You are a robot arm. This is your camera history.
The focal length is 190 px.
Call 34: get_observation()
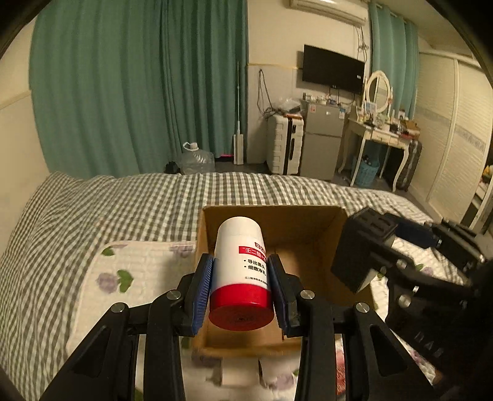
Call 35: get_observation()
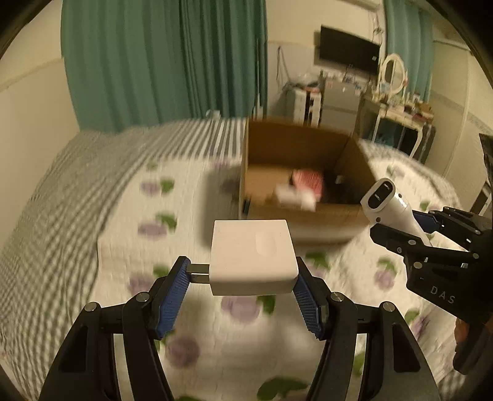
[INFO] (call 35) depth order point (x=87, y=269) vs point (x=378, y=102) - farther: Point (x=378, y=102).
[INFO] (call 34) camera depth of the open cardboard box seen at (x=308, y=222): 12 inches.
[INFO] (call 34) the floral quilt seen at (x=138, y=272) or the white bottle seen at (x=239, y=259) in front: The white bottle.
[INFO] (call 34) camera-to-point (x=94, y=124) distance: 33 inches.
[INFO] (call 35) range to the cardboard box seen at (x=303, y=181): 14 inches.
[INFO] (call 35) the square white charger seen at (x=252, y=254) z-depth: 4 inches.
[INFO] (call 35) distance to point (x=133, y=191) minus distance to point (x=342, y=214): 4 inches.
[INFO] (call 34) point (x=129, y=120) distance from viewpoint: 47 inches.
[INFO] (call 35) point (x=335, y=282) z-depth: 10 inches.
